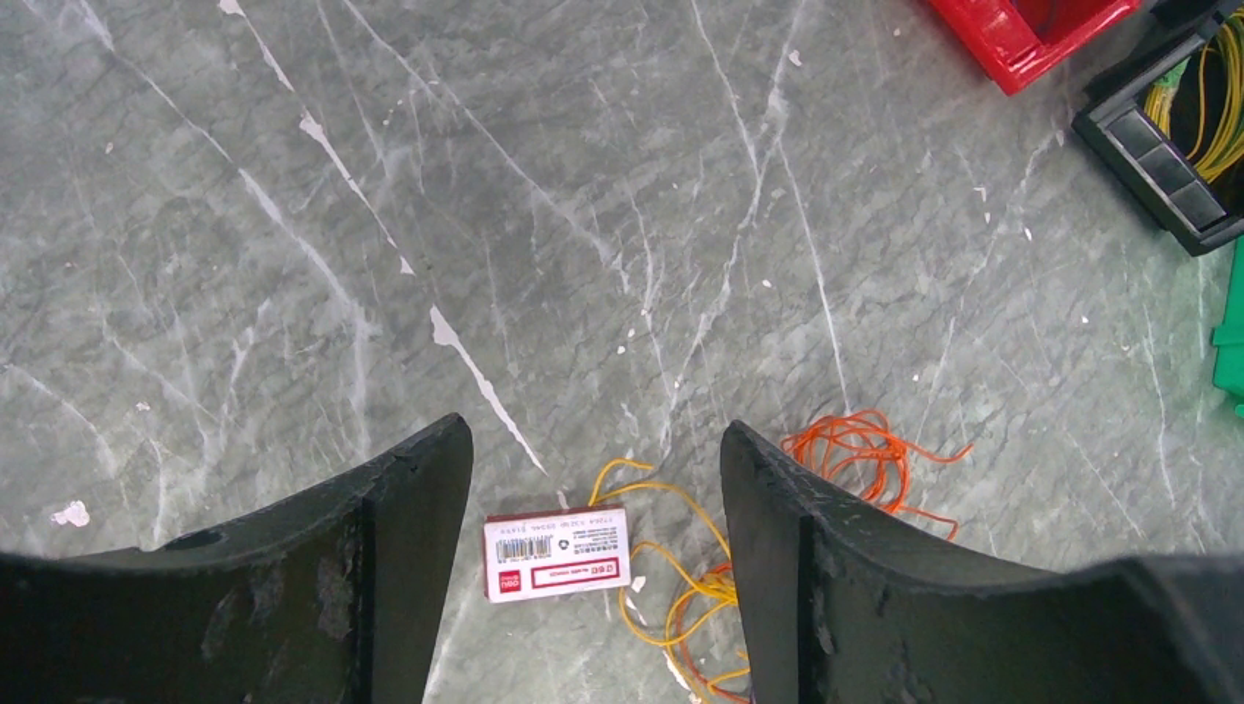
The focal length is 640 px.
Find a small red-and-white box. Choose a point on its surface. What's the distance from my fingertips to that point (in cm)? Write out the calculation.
Where the fingertips would meet: pixel (594, 430), depth ≈ 14.9 cm
Small red-and-white box: pixel (555, 550), depth ≈ 30.4 cm
Ahead = object depth - fingertip depth = 30.4 - 14.9 = 15.5 cm
Right of the fingertips ≈ -2.5 cm
Down from the fingertips ≈ 7.6 cm
Total distance = √(ahead² + right² + down²) = √(15.5² + (-2.5)² + 7.6²) = 17.4 cm
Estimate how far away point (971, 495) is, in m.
0.376
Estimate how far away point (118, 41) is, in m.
0.300
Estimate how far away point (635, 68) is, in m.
0.356
